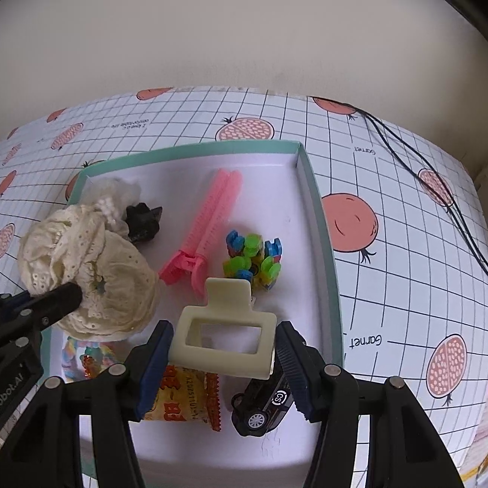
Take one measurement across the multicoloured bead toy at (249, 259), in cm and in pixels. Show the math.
True size ≈ 3.2 cm
Edges: (230, 256), (281, 266)
Apparent size = √((281 - 230)² + (266 - 256)²) = 52 px
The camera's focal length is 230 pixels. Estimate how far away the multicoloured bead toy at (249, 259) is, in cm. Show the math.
Depth = focal length · true size / apparent size = 230 · 3.2 / 52 = 14.2 cm
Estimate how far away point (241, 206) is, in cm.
19.4
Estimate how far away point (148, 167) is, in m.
0.21
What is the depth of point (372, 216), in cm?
18.0
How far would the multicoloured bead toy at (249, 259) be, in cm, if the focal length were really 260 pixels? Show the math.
Depth = focal length · true size / apparent size = 260 · 3.2 / 52 = 16.0 cm
